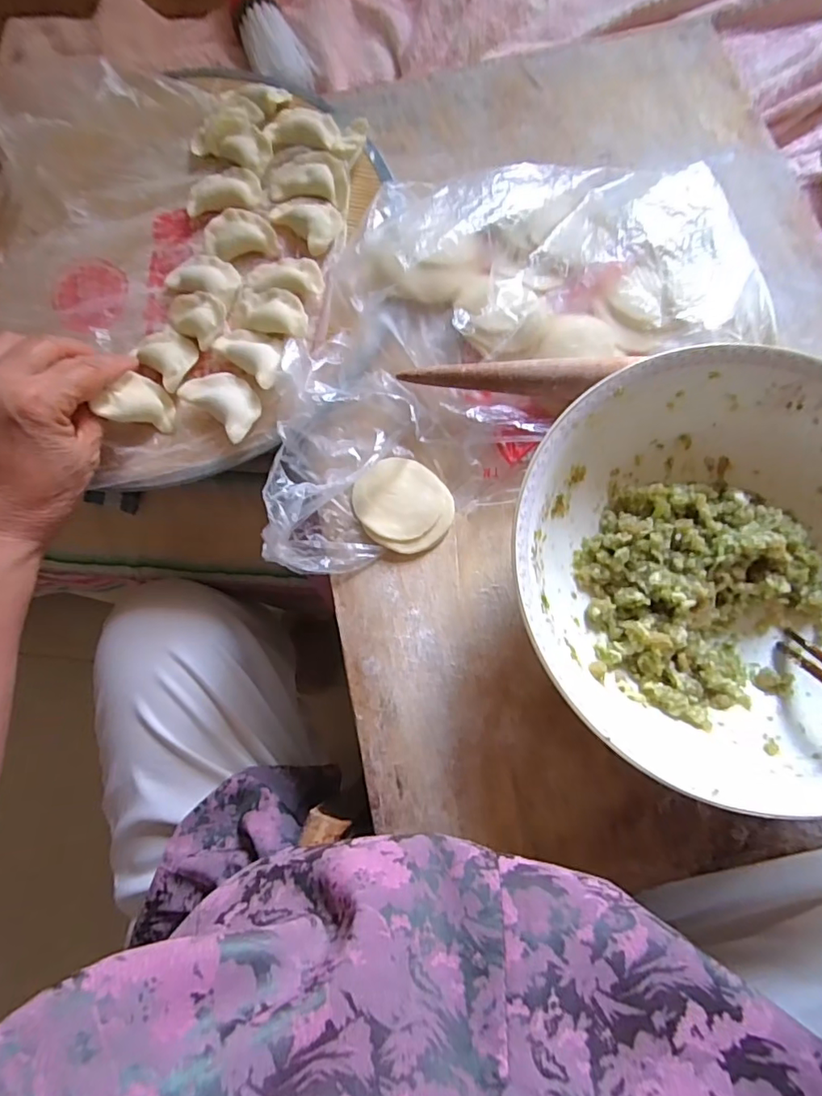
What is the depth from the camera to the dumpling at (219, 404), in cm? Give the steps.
Edges: (184, 382), (248, 434)
Physical size across the line of sight: about 5.3 cm
Size in pixels = sqrt((248 - 184)^2 + (434 - 382)^2) = 82 px
Focal length: about 530 px
Distance = focal length * physical size / size in pixels = 530 * 5.3 / 82 = 34.3 cm
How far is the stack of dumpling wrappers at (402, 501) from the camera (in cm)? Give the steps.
Edges: (351, 506), (455, 506)
Physical size across the line of sight: about 6.5 cm
Size in pixels = 455 - 351 = 104 px
Distance = focal length * physical size / size in pixels = 530 * 6.5 / 104 = 33.1 cm
